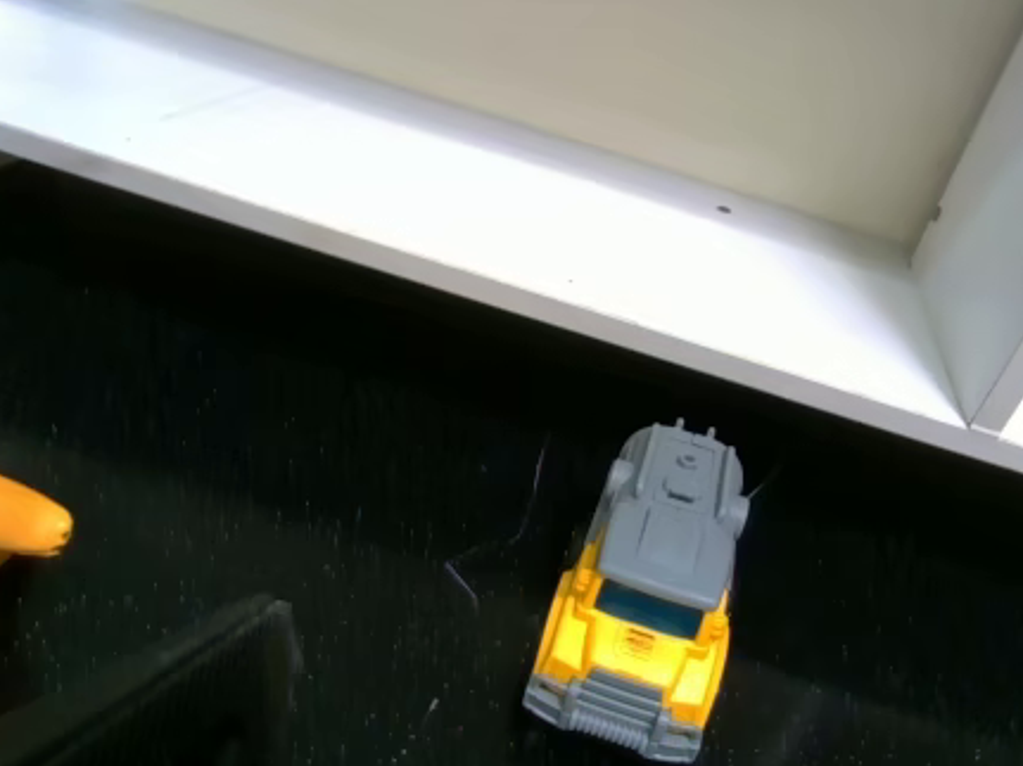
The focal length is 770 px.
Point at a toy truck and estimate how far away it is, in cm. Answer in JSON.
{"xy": [630, 658], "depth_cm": 23.3}
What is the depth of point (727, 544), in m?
0.243
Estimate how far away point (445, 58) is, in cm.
44.6
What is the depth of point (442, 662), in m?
0.264
